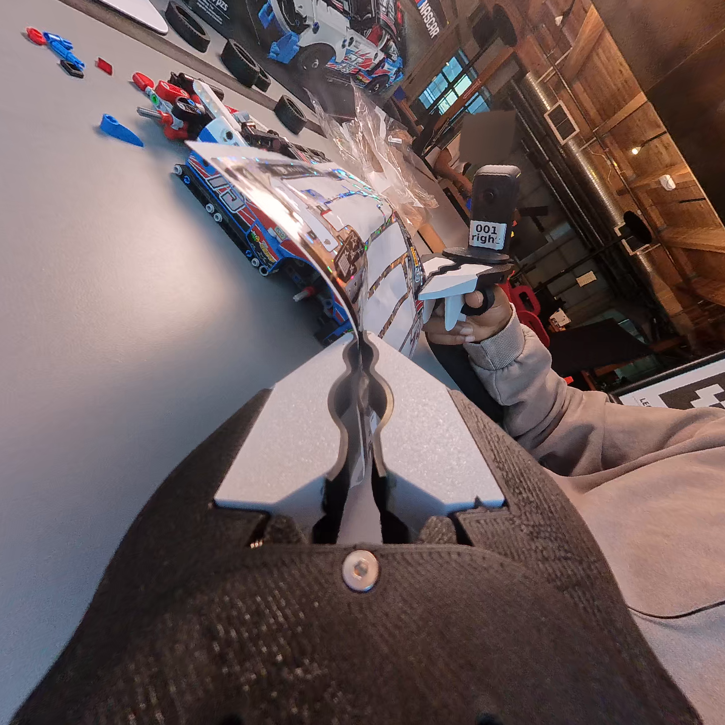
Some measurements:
the glossy sticker sheet located at [353, 235] range from camera: 14 cm
depth of the spot at [598, 78]: 438 cm
lens-to-spot at [118, 432] distance: 12 cm
the spot at [78, 5] or the spot at [580, 421] farther away: the spot at [580, 421]
camera-to-spot at [707, 182] distance: 305 cm
camera range to the spot at [536, 662]: 4 cm
range to the spot at [134, 697]: 4 cm
